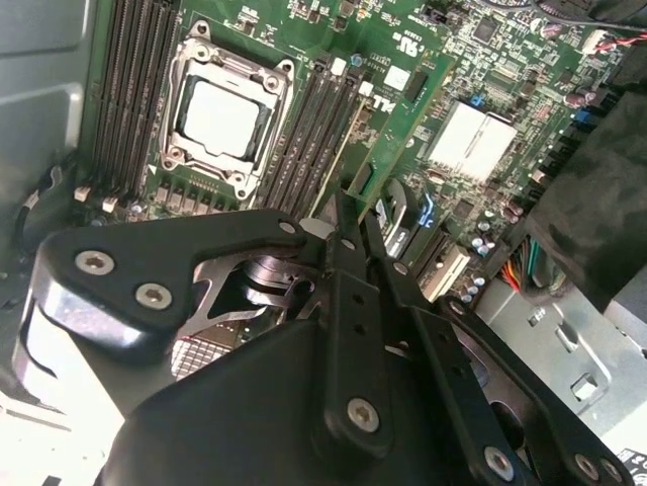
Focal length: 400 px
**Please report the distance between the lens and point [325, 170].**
about 28.4 cm

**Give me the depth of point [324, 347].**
about 8.0 cm

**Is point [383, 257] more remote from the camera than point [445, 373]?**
yes

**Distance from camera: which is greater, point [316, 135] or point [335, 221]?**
point [316, 135]

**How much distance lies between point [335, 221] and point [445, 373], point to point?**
about 7.3 cm

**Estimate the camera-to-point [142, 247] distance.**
about 8.2 cm

